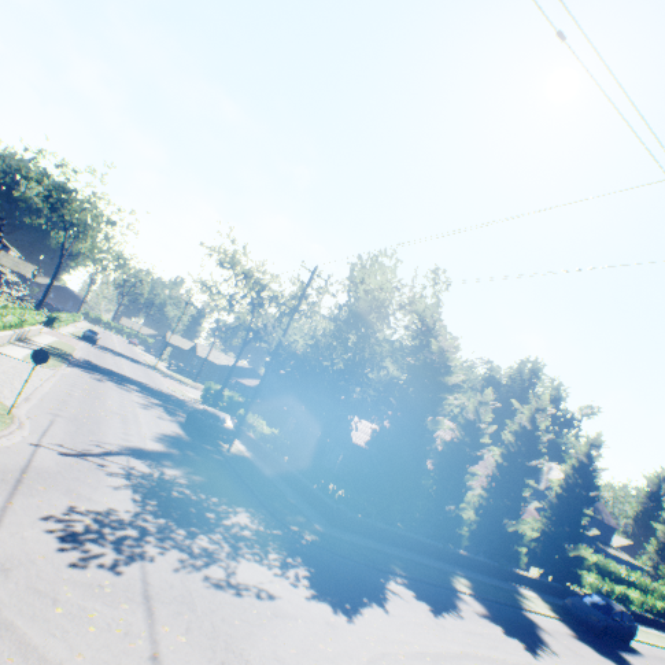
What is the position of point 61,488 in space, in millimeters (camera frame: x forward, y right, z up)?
(10597, -6599, -3873)

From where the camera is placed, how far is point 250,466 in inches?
915

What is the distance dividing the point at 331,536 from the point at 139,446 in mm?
8544

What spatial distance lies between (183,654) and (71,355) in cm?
3478

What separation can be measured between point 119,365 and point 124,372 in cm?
523

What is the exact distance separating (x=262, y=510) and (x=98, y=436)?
6.79 meters

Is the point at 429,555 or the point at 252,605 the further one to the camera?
the point at 429,555

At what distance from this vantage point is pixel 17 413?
14961 mm

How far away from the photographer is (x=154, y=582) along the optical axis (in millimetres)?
8298

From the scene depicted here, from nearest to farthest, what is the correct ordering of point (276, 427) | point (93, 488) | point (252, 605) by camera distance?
point (252, 605) < point (93, 488) < point (276, 427)

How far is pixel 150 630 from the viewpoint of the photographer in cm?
684

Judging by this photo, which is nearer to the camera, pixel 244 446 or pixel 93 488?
pixel 93 488

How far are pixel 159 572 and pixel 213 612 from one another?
1.45 meters

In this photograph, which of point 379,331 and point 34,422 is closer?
point 34,422

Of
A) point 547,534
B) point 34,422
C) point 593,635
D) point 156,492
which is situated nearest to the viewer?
point 156,492

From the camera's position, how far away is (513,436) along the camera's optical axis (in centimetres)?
2611

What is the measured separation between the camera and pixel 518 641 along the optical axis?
1443cm

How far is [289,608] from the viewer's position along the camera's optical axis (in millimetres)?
9612

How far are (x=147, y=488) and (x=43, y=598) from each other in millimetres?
6871

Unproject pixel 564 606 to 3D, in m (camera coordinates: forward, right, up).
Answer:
(21.21, 11.83, -14.08)

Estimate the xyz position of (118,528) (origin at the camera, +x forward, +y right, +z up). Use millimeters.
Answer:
(9841, -4871, -4534)

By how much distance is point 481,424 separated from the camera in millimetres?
24331

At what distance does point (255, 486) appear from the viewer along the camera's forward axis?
766 inches
